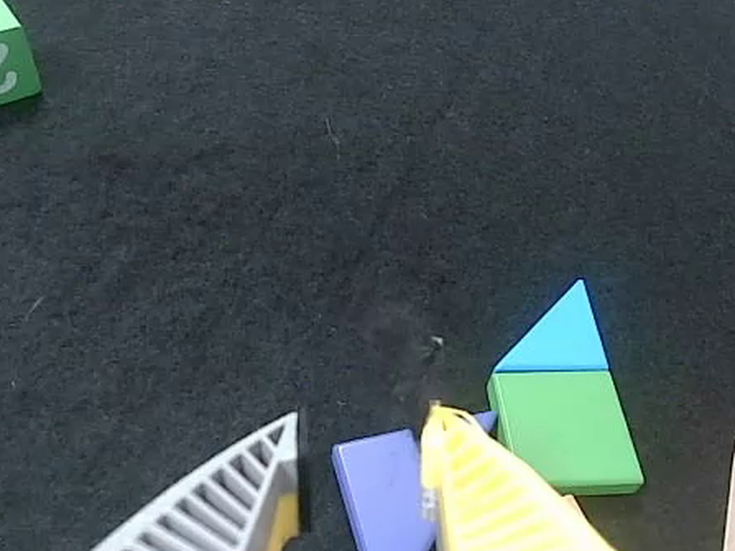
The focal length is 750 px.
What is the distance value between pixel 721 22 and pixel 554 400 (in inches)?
8.87

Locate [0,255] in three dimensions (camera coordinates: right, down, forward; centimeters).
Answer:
(-11.3, -0.6, 22.8)

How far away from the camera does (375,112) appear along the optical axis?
0.934 ft

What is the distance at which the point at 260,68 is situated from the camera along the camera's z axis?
29.6cm

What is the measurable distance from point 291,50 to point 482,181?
0.100 meters

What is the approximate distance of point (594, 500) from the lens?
0.639 ft

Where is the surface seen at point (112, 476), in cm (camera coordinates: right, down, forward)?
(-6.5, 5.1, 18.8)

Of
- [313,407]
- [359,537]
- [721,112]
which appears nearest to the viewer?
[359,537]

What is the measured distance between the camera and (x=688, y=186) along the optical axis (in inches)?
10.71

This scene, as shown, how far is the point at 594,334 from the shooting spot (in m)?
0.218

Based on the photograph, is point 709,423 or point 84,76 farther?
point 84,76

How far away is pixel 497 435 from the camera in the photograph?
0.202 m

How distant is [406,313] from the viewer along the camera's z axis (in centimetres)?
22.7

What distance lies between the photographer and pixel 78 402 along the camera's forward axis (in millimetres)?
200

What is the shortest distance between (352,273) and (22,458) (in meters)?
0.107

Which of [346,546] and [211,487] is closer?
[211,487]

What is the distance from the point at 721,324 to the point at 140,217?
0.611 ft

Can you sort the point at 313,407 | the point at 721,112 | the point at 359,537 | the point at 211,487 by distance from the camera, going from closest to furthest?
the point at 211,487 → the point at 359,537 → the point at 313,407 → the point at 721,112

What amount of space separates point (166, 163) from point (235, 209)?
0.106 ft

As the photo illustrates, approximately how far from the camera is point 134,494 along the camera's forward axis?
0.186 meters

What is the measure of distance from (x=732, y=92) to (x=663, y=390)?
0.151m

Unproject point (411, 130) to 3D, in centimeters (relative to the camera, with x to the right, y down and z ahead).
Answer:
(1.6, -5.4, 28.0)
